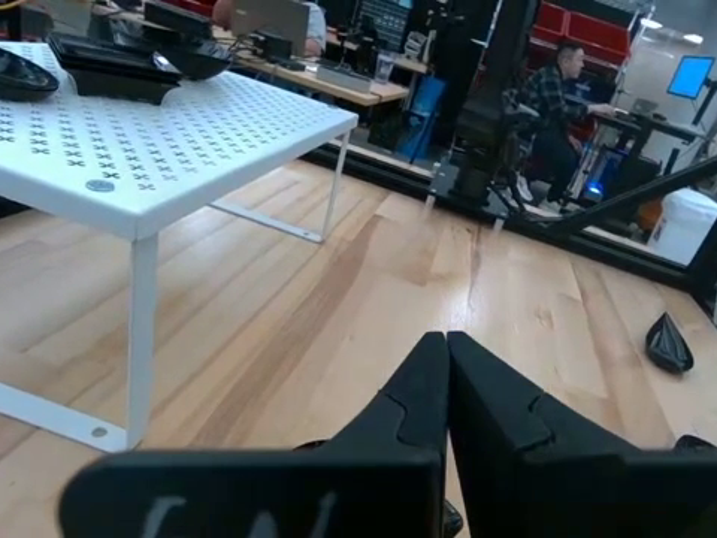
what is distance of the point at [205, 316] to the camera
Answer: Approx. 379 mm.
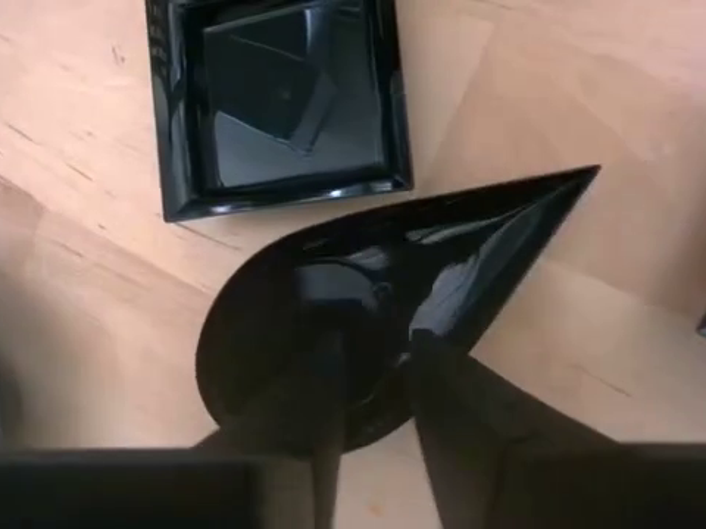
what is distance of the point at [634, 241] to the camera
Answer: Approx. 117 mm.
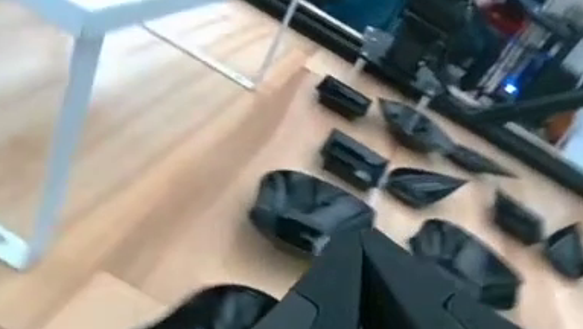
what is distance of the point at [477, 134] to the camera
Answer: Approx. 739 mm.
